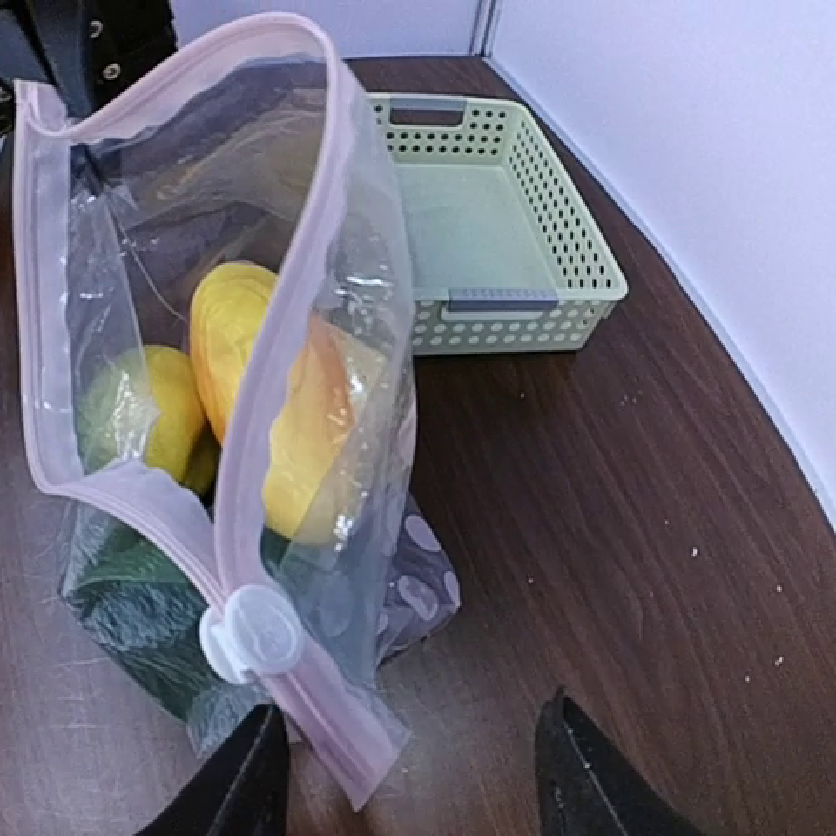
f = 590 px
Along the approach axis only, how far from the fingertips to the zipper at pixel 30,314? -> 8.2 cm
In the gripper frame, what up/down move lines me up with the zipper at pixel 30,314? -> 5.5 cm up
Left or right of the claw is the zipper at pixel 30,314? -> left
